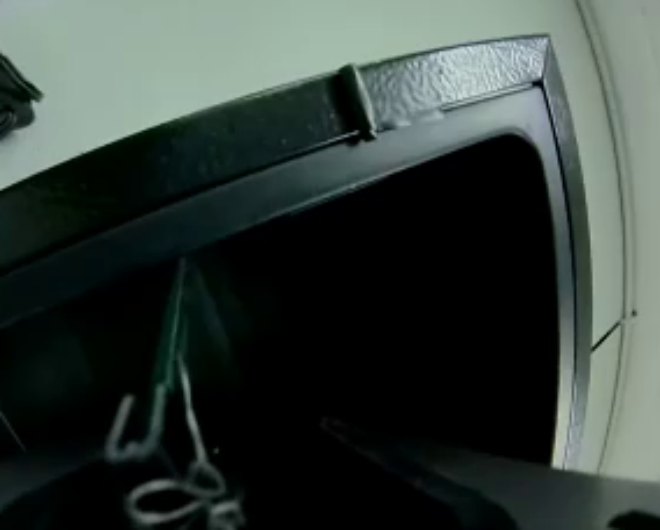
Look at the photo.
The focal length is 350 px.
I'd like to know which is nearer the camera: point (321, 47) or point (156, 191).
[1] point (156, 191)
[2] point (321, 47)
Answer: [1]
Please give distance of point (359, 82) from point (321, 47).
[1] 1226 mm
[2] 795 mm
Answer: [2]
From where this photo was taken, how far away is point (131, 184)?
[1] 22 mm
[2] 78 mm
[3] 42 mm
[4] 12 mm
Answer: [2]
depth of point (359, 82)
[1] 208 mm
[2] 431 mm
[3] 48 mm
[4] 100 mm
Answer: [4]
